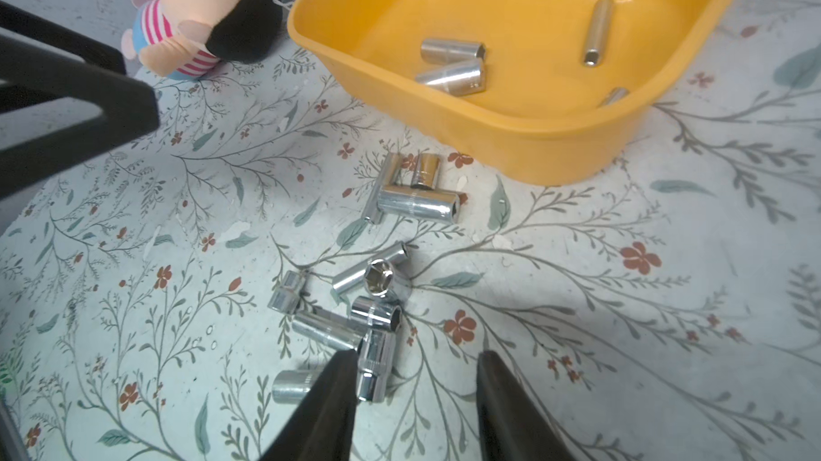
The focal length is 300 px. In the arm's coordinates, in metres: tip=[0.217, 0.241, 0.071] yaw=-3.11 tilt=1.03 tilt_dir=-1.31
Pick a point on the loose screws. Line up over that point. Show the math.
Loose screws: pixel (415, 203)
Where the gripper would land: (461, 375)
Error right in the image: about -0.017 m
Error up in the image: about 0.083 m
Image right, in the arm's axes = (cos(yaw), sin(yaw)) = (cos(-3.11), sin(-3.11)) = (-1.000, -0.032)
Image up, in the arm's axes = (-sin(yaw), cos(yaw)) = (0.032, -1.000)
Move = error right * image right + error up * image up = -0.017 * (-1.000, -0.032) + 0.083 * (0.032, -1.000) = (0.020, -0.082) m
Goal = tip + move = (0.217, 0.241) + (0.020, -0.082) = (0.237, 0.159) m
Distance to move = sqrt(0.020^2 + (-0.082)^2) = 0.084 m
Lined up before moving (within 0.02 m)? 0.084 >= 0.02, so no
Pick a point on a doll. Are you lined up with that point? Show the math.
Doll: pixel (206, 18)
Where the gripper would land: (461, 375)
Error right in the image: about -0.204 m
Error up in the image: about 0.273 m
Image right, in the arm's axes = (cos(yaw), sin(yaw)) = (cos(-3.11), sin(-3.11)) = (-1.000, -0.032)
Image up, in the arm's axes = (-sin(yaw), cos(yaw)) = (0.032, -1.000)
Move = error right * image right + error up * image up = -0.204 * (-1.000, -0.032) + 0.273 * (0.032, -1.000) = (0.213, -0.266) m
Goal = tip + move = (0.217, 0.241) + (0.213, -0.266) = (0.430, -0.025) m
Distance to move = sqrt(0.213^2 + (-0.266)^2) = 0.341 m
Lined up (within 0.02 m)? 0.341 >= 0.02, so no
